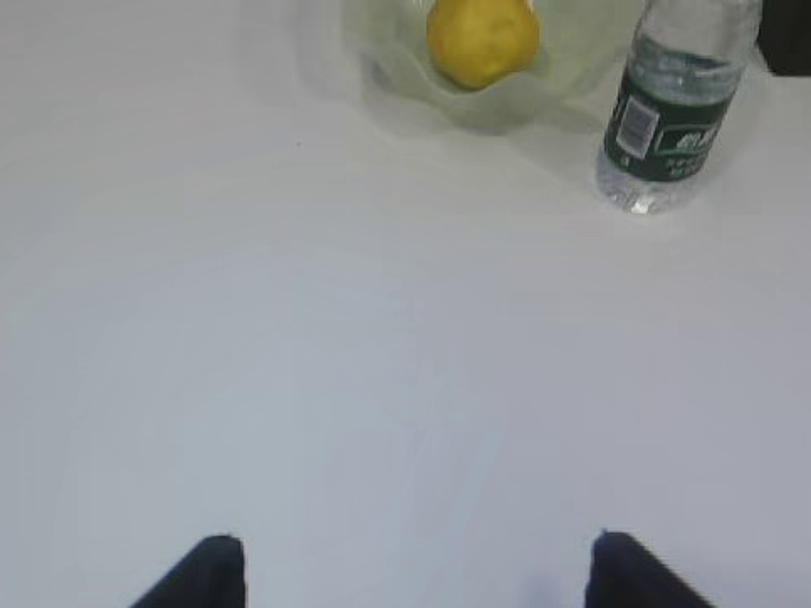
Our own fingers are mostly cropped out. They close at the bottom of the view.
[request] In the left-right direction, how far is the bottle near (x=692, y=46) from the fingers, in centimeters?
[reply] 14.1 right
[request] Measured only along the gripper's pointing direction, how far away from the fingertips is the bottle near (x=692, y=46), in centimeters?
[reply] 34.5
